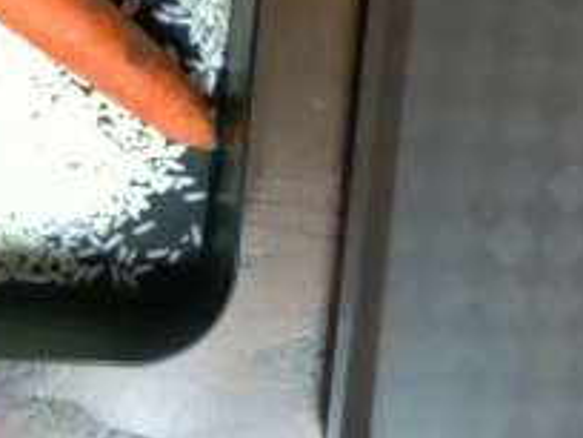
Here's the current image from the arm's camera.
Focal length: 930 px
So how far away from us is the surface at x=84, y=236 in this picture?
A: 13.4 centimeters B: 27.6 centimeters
B: 27.6 centimeters
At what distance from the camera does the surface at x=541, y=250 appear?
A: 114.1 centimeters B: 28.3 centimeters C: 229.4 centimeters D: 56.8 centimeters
B: 28.3 centimeters
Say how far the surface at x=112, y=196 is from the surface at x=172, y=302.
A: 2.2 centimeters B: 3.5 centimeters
B: 3.5 centimeters
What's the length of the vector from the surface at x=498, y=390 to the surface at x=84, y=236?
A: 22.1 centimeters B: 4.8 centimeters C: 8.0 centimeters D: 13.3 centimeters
D: 13.3 centimeters
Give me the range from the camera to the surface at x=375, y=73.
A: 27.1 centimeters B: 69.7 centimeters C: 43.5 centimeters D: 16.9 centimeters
A: 27.1 centimeters
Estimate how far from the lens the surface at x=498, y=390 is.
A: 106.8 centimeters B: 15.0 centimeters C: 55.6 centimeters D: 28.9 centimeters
D: 28.9 centimeters
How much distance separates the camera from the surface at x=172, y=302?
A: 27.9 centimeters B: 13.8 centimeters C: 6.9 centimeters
A: 27.9 centimeters
